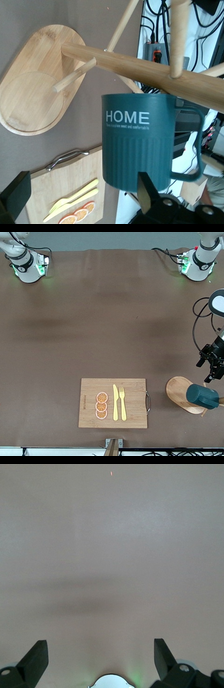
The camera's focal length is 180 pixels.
[request] Compute the up-down displacement of the cup at (x=145, y=140) from the gripper's pointing axis in the gripper frame.
[reply] Up by 3.6 cm
[request] By how much should the gripper move forward to bring its tips level with the cup at (x=145, y=140)?
[reply] About 1.0 cm
[request] which way to nudge the arm for the cup at (x=145, y=140), left or right
[reply] Right
